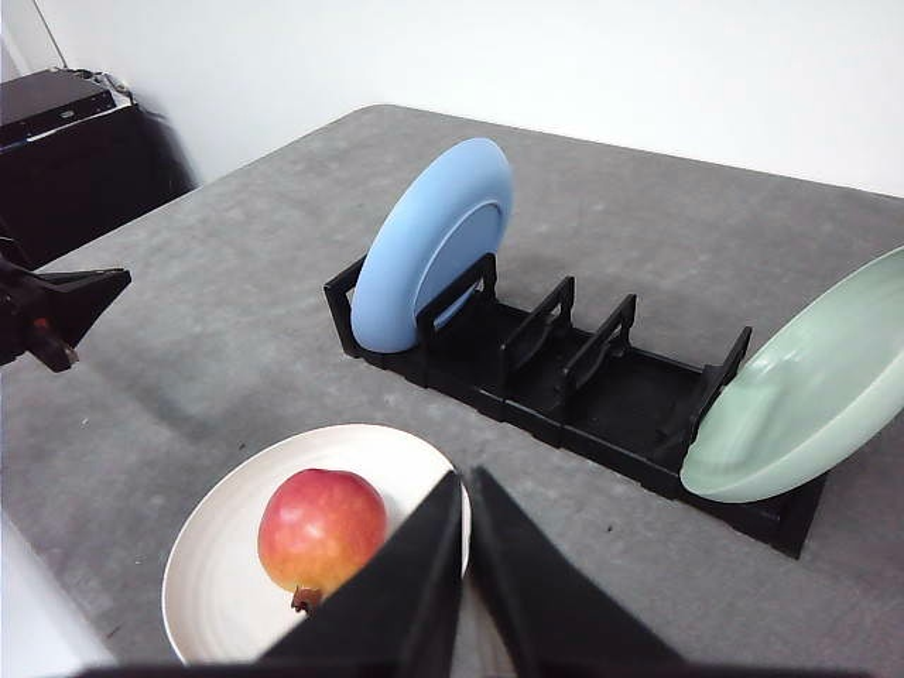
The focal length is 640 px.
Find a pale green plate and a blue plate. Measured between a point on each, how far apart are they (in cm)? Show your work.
Pale green plate: at (821, 389), depth ≈ 43.6 cm
Blue plate: at (449, 218), depth ≈ 46.6 cm
Gap across the image ≈ 28.1 cm
Depth gap = 46.6 − 43.6 = 3.0 cm
Straight-line distance = √(gap across the image² + depth gap²) = √(28.1² + 3.0²) = 28.3 cm
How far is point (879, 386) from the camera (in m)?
0.292
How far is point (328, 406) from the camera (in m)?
0.555
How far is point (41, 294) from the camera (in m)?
0.433
